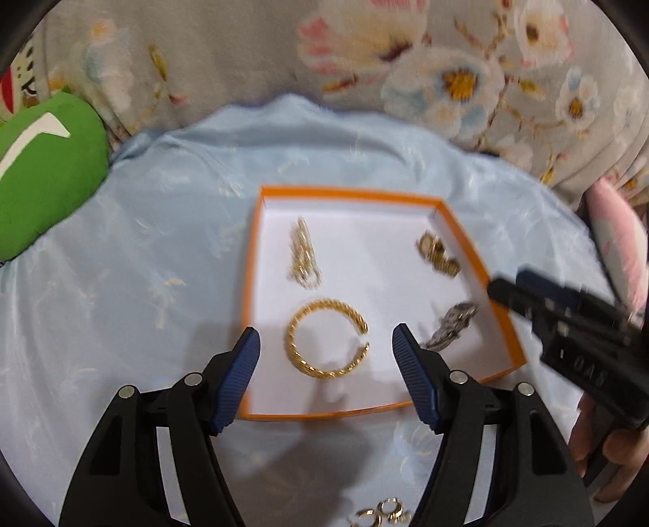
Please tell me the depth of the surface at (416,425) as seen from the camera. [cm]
13.4 cm
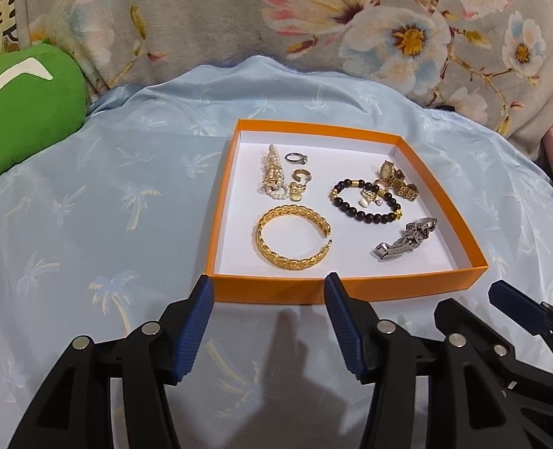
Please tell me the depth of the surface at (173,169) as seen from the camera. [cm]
24.5 cm
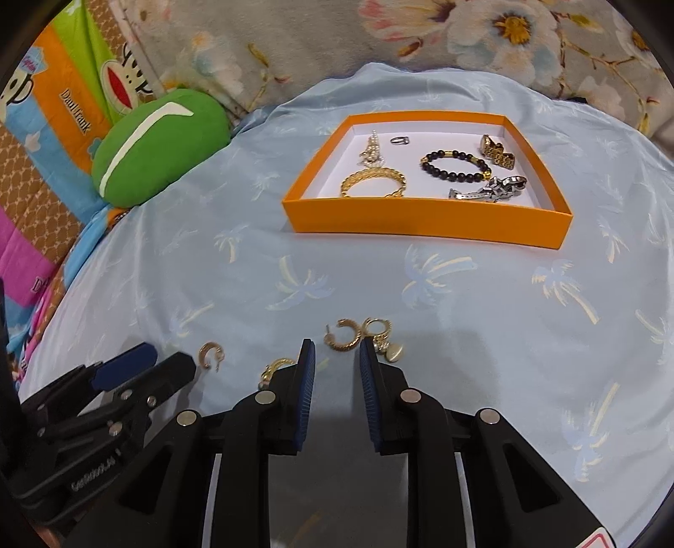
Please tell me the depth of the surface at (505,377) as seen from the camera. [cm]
10.1 cm
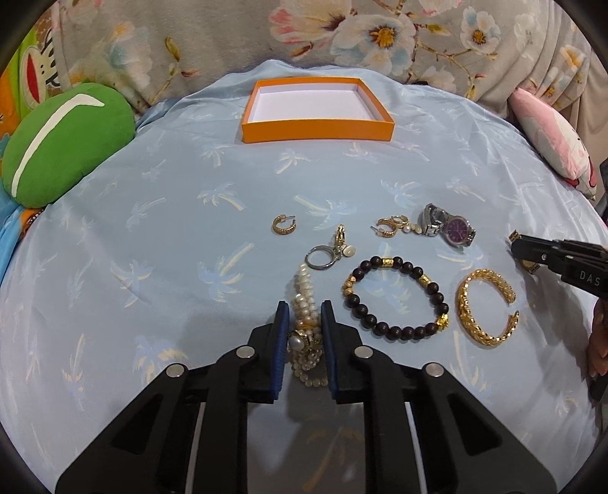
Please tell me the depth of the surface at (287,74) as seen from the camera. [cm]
37.6 cm
